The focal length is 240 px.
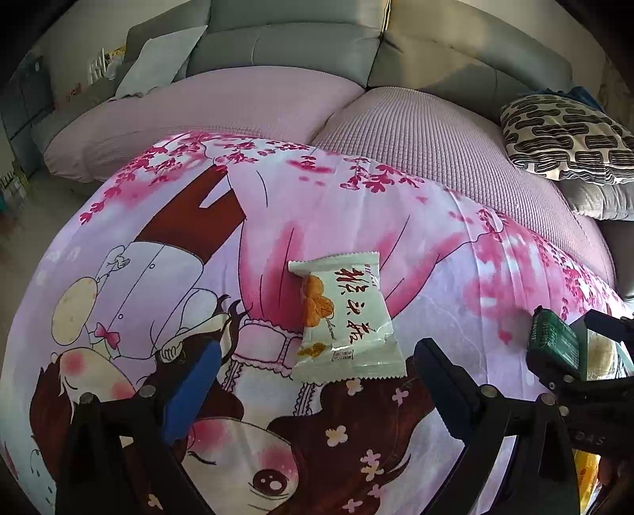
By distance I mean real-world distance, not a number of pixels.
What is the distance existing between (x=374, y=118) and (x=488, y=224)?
10.30 inches

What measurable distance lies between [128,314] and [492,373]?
0.262 meters

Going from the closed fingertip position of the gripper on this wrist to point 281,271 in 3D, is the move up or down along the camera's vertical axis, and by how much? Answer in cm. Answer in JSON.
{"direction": "up", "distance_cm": 3.6}

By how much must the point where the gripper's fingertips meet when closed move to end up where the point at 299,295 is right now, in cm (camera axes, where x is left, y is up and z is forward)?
(1.0, 2.0, 2.5)

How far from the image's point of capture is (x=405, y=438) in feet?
0.369

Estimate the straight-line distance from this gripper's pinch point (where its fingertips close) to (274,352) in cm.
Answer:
2.7

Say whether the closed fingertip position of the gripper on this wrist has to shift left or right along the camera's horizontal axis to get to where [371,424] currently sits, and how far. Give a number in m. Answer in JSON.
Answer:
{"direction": "right", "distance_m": 0.032}

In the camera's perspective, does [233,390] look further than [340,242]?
No

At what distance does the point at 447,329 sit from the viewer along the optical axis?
0.152 m

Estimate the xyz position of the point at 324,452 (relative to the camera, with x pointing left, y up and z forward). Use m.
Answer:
(-0.005, -0.100, 0.109)

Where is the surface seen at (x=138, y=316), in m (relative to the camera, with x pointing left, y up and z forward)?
(0.119, -0.029, 0.130)

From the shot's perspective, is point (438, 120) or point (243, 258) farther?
point (438, 120)

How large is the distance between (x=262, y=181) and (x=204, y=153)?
0.331 feet

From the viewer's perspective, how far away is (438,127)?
13.31 inches

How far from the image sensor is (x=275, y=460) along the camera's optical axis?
105 mm

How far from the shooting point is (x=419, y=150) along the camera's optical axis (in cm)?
29.0

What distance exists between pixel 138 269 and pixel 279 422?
14.4 centimetres

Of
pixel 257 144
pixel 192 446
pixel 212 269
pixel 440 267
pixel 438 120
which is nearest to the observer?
pixel 192 446

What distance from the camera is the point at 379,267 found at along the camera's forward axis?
0.175m

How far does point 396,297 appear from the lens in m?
0.164

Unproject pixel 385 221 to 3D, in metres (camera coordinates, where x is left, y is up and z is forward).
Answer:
(-0.060, 0.044, 0.201)

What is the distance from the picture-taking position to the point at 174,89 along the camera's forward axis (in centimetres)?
49.2

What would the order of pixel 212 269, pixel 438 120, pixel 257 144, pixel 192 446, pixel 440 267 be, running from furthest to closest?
pixel 438 120 → pixel 257 144 → pixel 440 267 → pixel 212 269 → pixel 192 446

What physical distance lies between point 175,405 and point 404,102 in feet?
2.050

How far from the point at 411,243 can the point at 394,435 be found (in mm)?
145

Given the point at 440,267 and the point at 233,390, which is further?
the point at 440,267

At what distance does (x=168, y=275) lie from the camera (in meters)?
0.148
